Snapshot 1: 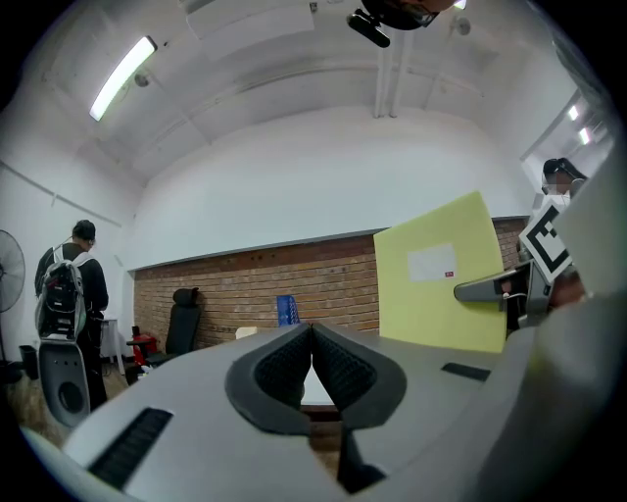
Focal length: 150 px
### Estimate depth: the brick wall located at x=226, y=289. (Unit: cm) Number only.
114.1

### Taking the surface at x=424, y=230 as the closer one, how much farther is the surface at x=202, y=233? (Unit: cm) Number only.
91.0

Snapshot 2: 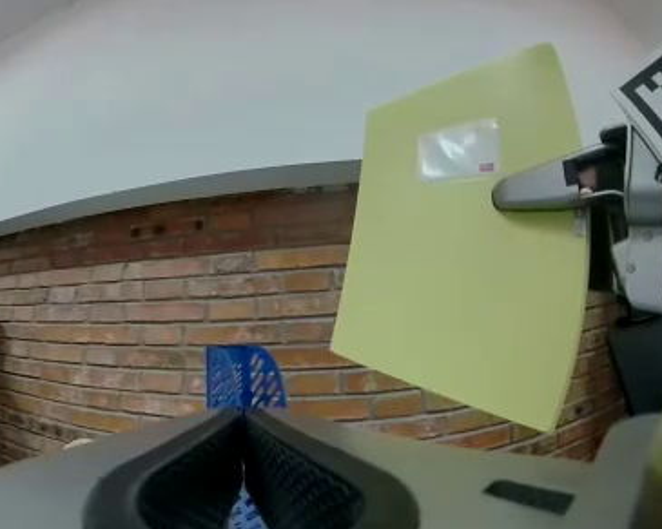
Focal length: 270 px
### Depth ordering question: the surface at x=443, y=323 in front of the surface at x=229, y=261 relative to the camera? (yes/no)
Yes.

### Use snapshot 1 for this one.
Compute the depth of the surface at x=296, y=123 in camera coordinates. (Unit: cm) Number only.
130.7

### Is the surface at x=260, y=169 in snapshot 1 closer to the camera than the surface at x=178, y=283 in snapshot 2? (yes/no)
No.

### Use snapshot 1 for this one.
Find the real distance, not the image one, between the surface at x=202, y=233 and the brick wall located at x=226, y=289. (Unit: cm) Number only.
54.6

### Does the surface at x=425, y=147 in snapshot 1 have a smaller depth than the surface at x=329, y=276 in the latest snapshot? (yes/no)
No.

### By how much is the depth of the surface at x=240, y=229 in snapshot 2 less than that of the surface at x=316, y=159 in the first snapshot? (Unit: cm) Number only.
48.4

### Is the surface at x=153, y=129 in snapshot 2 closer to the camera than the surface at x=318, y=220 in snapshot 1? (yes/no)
Yes.

